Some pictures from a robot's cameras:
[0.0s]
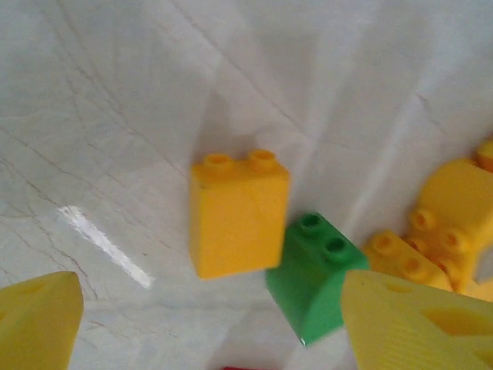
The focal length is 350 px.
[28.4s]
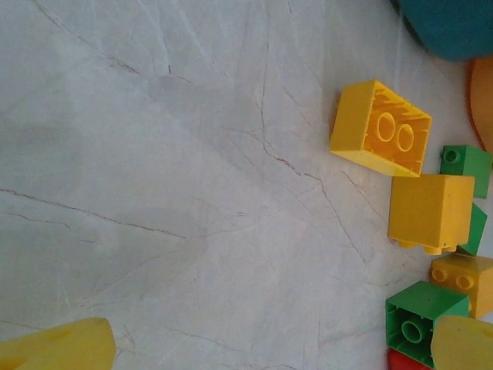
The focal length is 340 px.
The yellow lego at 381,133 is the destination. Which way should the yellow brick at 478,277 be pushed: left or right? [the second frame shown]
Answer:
left
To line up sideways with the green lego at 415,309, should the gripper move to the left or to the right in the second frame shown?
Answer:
right
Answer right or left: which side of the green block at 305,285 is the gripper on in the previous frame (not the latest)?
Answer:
left
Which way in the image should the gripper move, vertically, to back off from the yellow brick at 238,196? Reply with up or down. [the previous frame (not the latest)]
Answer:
down
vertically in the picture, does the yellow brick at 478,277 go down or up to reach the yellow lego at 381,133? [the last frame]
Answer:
up
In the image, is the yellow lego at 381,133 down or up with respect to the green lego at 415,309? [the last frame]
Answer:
up
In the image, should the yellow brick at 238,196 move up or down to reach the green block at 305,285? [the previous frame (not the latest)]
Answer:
down
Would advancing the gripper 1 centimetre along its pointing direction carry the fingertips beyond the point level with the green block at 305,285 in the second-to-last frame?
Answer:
no
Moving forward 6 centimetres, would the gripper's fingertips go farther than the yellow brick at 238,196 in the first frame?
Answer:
yes
